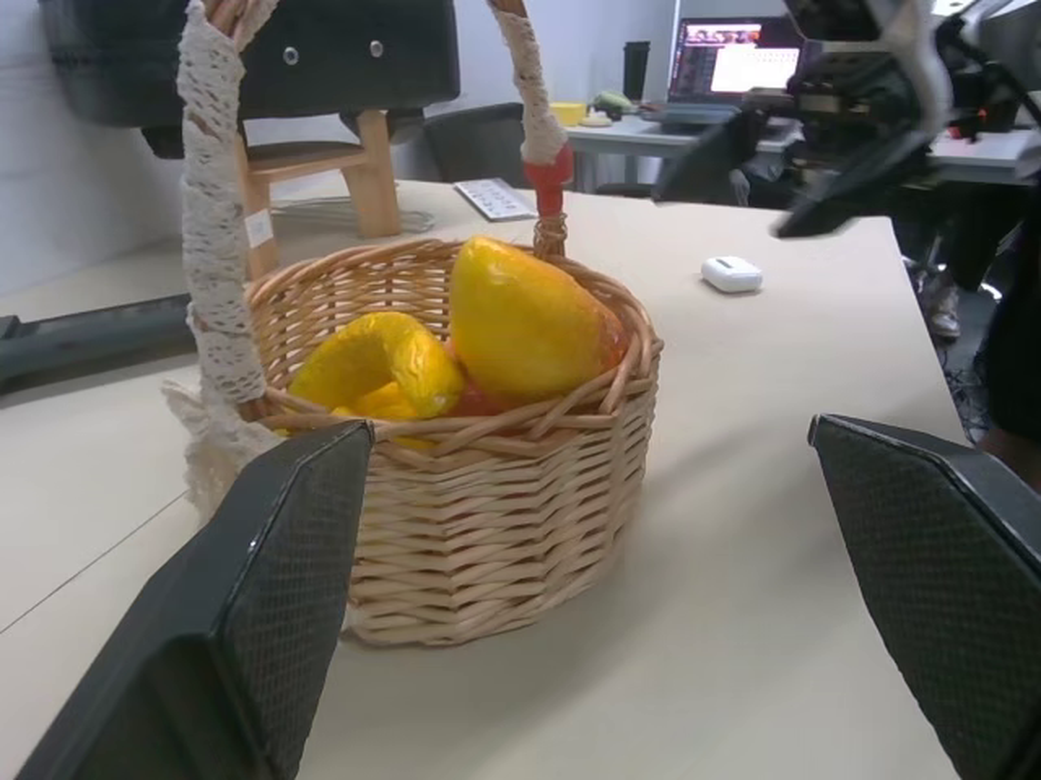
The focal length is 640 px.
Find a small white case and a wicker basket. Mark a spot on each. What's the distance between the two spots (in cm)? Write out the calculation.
Small white case: at (732, 275), depth ≈ 56.5 cm
Wicker basket: at (493, 520), depth ≈ 20.6 cm
Offset across the image ≈ 24.4 cm
Depth offset = 56.5 - 20.6 = 35.9 cm
Total distance = √(offset across the image² + depth offset²) = √(24.4² + 35.9²) = 43.4 cm
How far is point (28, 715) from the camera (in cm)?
21.8
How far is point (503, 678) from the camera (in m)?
0.227
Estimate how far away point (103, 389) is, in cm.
41.8
